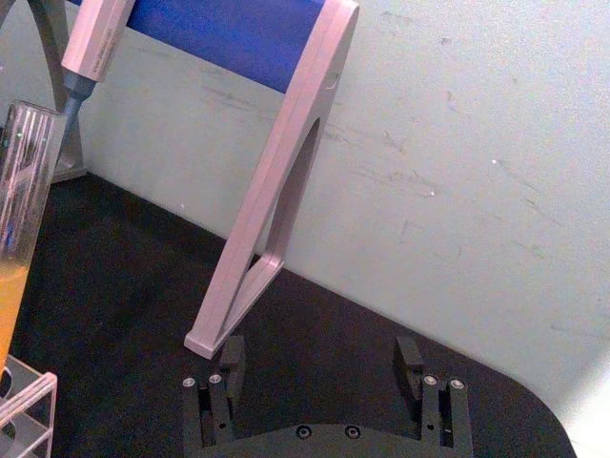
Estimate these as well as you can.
At which pixel can you see the test tube, and how far away, in metres? (19, 191), 0.14 m
what depth is the surface at (526, 163) at
Roughly is fine. 0.35 m
Guess how far the surface at (540, 173) is from the lens. Roughly is fine. 0.35 m
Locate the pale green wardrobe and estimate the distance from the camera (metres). no pale green wardrobe visible
